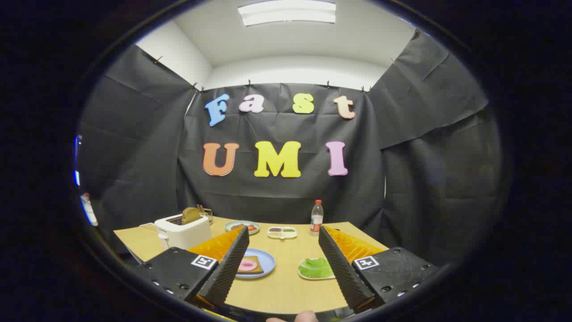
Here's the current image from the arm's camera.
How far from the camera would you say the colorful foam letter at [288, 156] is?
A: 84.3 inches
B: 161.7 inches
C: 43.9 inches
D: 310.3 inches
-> C
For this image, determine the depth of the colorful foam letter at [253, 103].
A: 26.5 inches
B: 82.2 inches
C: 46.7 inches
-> C
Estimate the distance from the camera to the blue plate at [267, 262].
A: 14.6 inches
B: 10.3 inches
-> A
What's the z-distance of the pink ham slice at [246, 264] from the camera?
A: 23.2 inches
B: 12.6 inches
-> B
